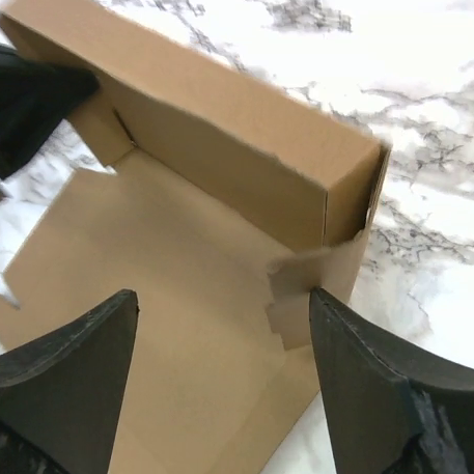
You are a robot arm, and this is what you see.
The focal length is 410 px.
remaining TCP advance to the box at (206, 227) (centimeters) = 11.1
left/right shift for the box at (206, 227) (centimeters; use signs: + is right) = -1.5
